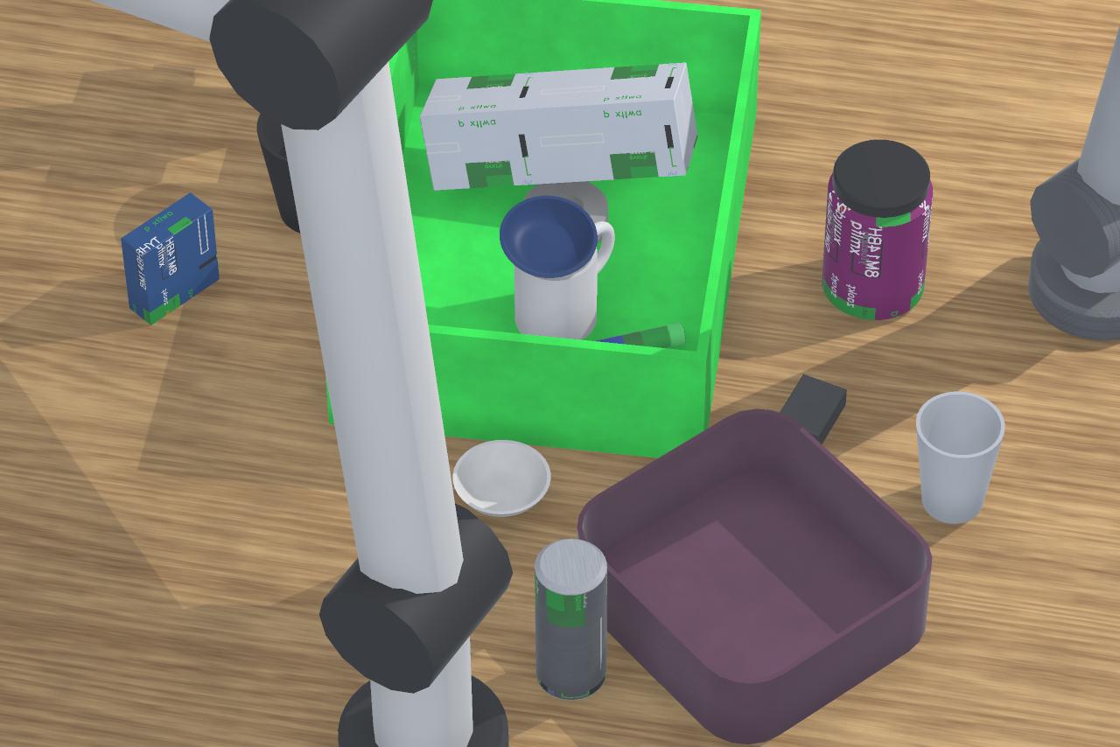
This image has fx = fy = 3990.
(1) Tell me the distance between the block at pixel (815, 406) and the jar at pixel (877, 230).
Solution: about 15 centimetres
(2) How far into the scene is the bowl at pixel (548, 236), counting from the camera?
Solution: about 321 centimetres
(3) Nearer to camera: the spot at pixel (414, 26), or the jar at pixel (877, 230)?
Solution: the spot at pixel (414, 26)
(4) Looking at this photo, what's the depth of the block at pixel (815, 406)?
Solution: about 317 centimetres
